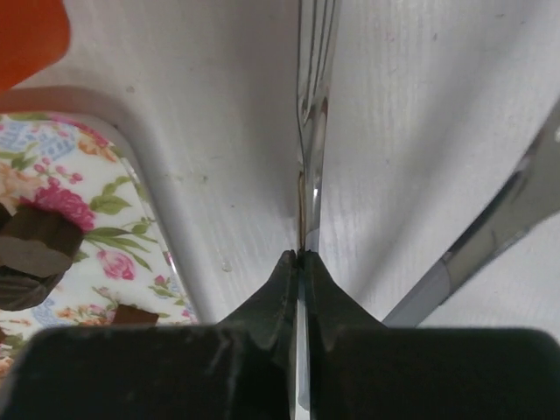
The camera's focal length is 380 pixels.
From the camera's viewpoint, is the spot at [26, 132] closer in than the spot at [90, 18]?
Nope.

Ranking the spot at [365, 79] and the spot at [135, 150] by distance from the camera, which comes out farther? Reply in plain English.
For the spot at [365, 79] versus the spot at [135, 150], the deeper object is the spot at [135, 150].

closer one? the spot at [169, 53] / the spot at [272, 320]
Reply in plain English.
Of the spot at [169, 53] and the spot at [272, 320], nearest the camera position is the spot at [272, 320].

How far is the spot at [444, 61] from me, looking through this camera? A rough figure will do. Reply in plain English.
The distance between the lens and the spot at [444, 61] is 0.11 meters.

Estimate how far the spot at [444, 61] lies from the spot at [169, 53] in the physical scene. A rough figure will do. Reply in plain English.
The spot at [169, 53] and the spot at [444, 61] are 0.09 meters apart.

